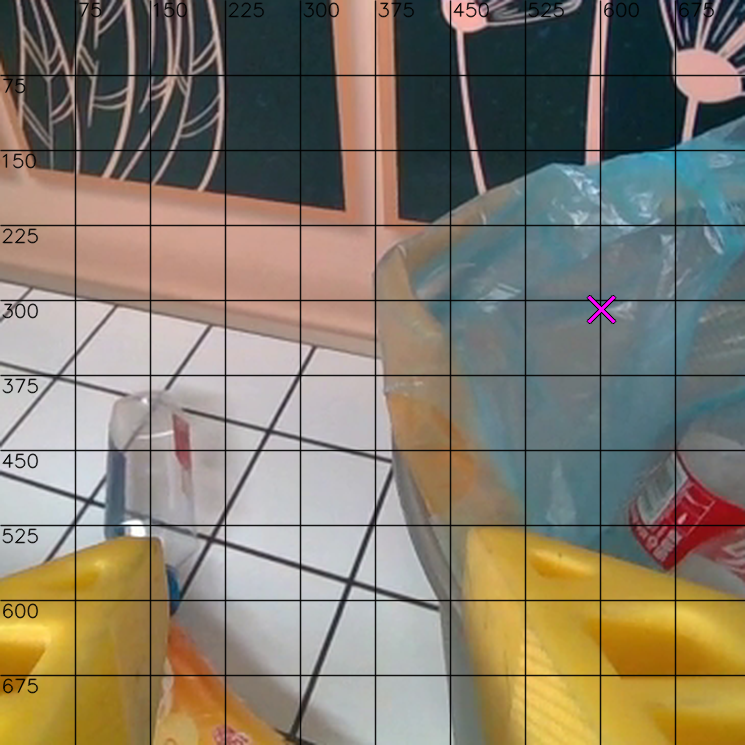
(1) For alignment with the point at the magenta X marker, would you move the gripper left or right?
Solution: Right
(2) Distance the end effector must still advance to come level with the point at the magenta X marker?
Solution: 205 mm
